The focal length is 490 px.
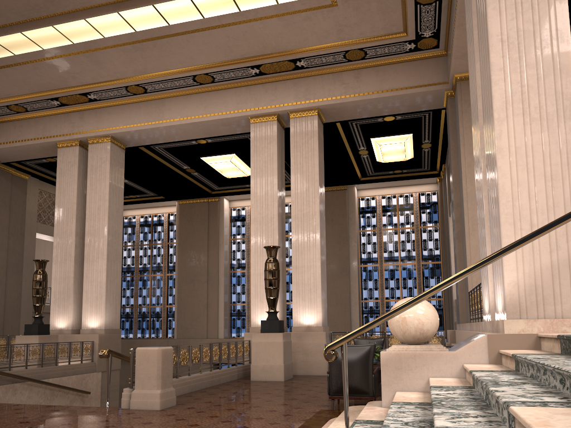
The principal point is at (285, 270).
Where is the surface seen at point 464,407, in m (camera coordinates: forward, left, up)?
(2.78, -1.01, -0.78)

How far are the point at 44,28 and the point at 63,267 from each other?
5975 mm

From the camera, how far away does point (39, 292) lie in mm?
11877

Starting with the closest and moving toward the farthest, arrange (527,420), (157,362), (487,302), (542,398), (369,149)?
(527,420) → (542,398) → (487,302) → (157,362) → (369,149)

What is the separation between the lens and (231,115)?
1237 centimetres

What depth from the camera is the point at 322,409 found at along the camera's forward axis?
629 cm

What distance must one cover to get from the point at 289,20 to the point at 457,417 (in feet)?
31.6

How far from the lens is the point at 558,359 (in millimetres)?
3018

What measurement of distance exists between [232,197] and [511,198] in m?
16.1

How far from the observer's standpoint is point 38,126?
13979 mm

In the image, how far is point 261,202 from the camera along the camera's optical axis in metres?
12.1

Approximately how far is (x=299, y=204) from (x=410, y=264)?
305 inches

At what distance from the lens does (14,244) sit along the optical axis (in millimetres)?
16055

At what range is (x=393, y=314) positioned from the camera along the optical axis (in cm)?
399

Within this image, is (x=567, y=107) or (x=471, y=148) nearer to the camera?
(x=567, y=107)

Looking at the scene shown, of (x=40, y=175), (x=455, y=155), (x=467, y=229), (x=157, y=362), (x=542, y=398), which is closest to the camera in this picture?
(x=542, y=398)

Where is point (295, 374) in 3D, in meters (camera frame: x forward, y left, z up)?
(11.06, -0.23, -2.34)

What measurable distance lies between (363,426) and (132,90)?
38.3 ft

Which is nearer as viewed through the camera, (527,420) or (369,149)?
(527,420)

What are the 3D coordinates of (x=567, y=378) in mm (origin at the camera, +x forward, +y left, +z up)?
(2331, -1340, -514)

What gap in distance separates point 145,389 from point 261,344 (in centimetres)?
374

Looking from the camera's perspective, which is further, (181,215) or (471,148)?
(181,215)

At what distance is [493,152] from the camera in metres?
4.68
